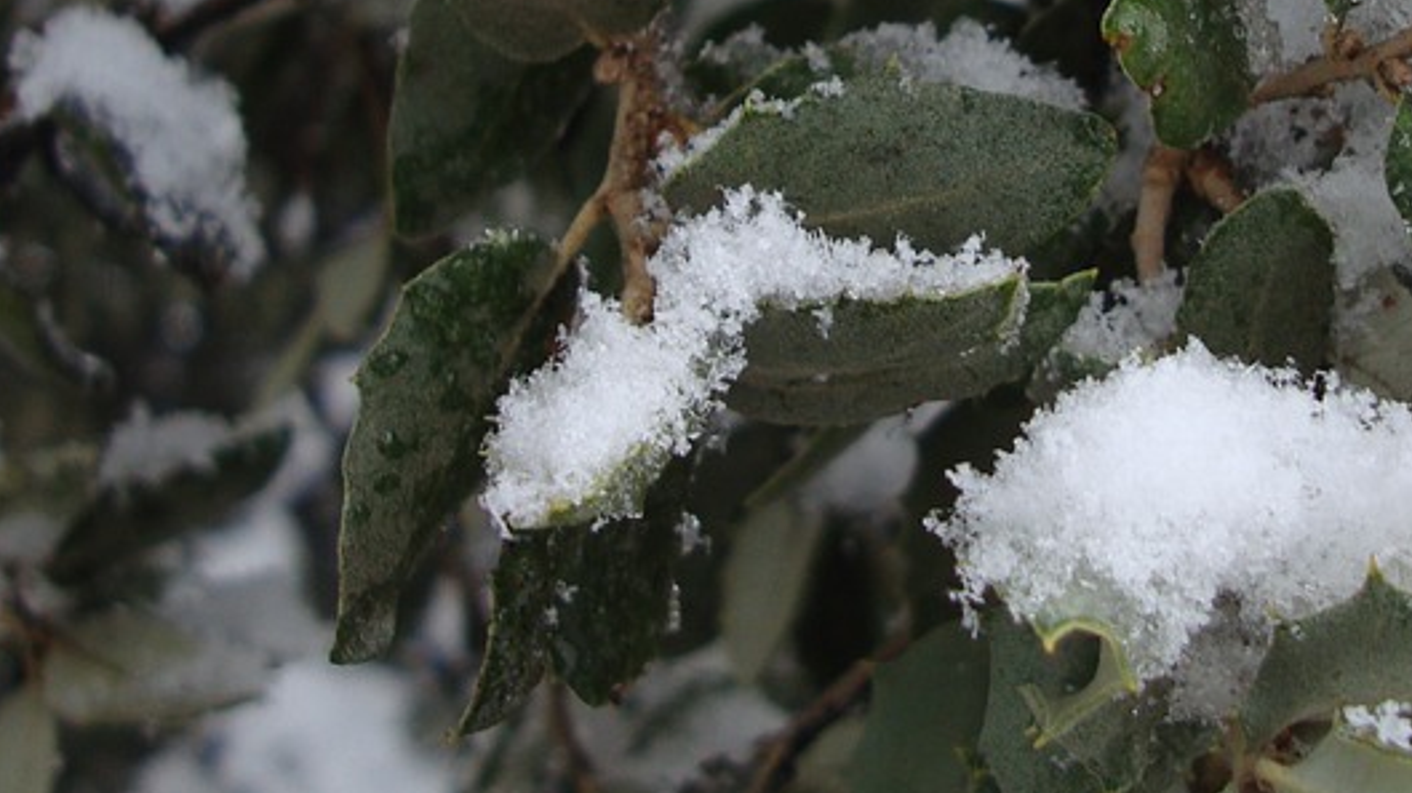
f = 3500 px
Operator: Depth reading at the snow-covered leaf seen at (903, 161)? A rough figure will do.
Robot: 0.29m
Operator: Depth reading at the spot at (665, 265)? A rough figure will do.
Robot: 0.29m
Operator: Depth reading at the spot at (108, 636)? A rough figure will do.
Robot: 0.47m
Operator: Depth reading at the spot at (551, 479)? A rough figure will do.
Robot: 0.27m
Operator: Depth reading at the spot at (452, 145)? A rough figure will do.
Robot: 0.34m
